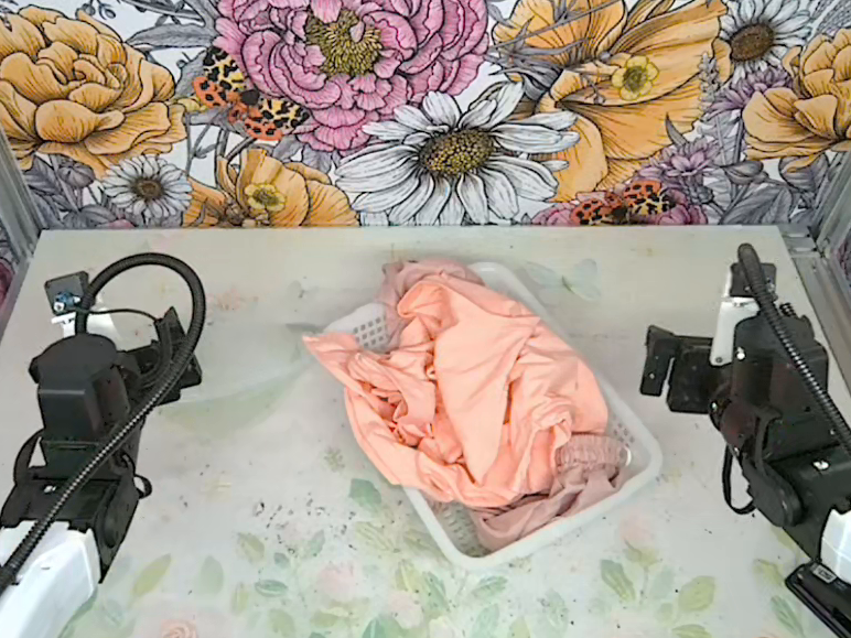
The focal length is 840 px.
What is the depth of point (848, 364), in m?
1.120
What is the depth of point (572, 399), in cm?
90.4
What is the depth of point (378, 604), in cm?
88.9
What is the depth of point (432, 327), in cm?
97.8
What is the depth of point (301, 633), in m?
0.870
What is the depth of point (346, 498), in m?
0.967
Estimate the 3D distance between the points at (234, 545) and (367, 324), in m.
0.296
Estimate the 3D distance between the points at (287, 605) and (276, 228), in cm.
58.3
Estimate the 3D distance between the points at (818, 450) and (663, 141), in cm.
62.5
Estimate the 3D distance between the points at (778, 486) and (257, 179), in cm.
83.0
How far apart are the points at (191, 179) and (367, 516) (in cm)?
56.1
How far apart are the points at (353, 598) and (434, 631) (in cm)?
9.3
